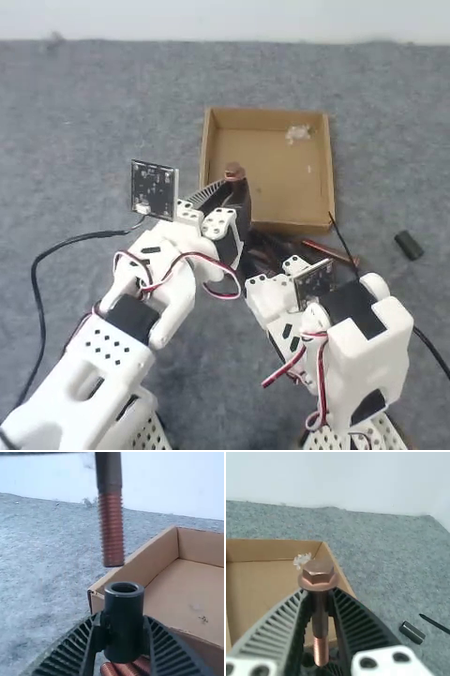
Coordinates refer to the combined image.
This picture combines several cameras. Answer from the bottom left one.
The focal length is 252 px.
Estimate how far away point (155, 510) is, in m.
0.47
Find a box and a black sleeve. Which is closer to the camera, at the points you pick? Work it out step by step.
Box: pixel (217, 601), depth ~ 22.9 cm
Black sleeve: pixel (123, 615), depth ~ 11.3 cm
Depths: 11.3 < 22.9
Closer to the camera: black sleeve
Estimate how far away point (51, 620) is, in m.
0.22
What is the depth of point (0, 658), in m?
0.19
